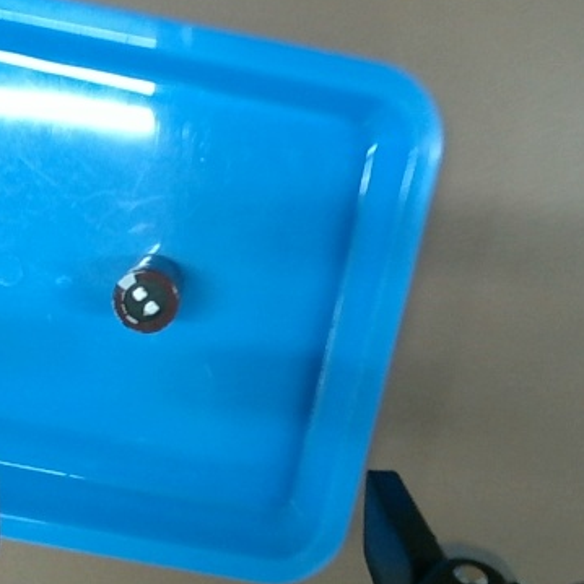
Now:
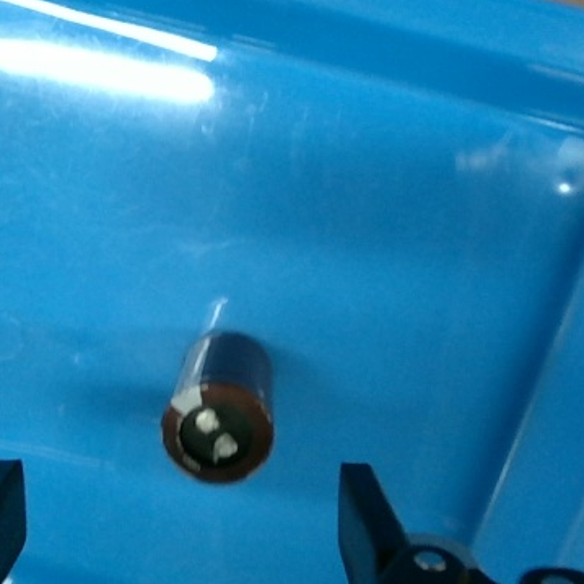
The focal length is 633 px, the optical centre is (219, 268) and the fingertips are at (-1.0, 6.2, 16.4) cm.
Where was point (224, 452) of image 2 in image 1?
[150, 311]
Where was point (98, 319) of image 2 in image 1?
[71, 253]
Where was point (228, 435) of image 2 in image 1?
[152, 301]
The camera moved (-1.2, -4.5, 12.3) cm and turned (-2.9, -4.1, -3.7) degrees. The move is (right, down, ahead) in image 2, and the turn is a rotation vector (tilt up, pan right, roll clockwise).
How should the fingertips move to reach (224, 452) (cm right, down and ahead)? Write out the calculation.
In image 1: (150, 311)
Lens distortion: small
With the camera's turn undone = (150, 311) rotated by (2.9, 4.1, 3.7) degrees = (194, 276)
Parallax in y = 276 - 452 = -176 px
Pixels from centre = 276 - 268 = 8 px
Depth = (focal length · move down - pixels from centre · move ahead) / parallax = (633 · (-4.5) - 8 · 12.3) / (-176) = (-2848.5 - 98.4) / (-176) = -2946.9 / (-176) = 16.7 cm
Right of the camera = (x - centre x) · depth / focal length = (224 - 219) · 16.7 / 633 = 0.1 cm
Down from the camera = (y - centre y) · depth / focal length = (452 - 268) · 16.7 / 633 = 4.9 cm
Offset = (right, down, depth) - fingertips = (0.1, 4.9, 16.7) - (-1.0, 6.2, 16.4) = (1.1, -1.3, 0.3) cm
Is that point where the fingertips would close? maybe
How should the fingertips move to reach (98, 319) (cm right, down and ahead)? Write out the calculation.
In image 1: (71, 253)
Lens distortion: small
With the camera's turn undone = (71, 253) rotated by (2.9, 4.1, 3.7) degrees = (120, 213)
Parallax in y = 213 - 319 = -106 px
Pixels from centre = 213 - 268 = -55 px
Depth = (focal length · move down - pixels from centre · move ahead) / parallax = (633 · (-4.5) - (-55) · 12.3) / (-106) = (-2848.5 - (-676.5)) / (-106) = -2172 / (-106) = 20.5 cm
Right of the camera = (x - centre x) · depth / focal length = (98 - 219) · 20.5 / 633 = -3.9 cm
Down from the camera = (y - centre y) · depth / focal length = (319 - 268) · 20.5 / 633 = 1.7 cm
Offset = (right, down, depth) - fingertips = (-3.9, 1.7, 20.5) - (-1.0, 6.2, 16.4) = (-2.9, -4.5, 4.1) cm
Is that point where the fingertips would close? no
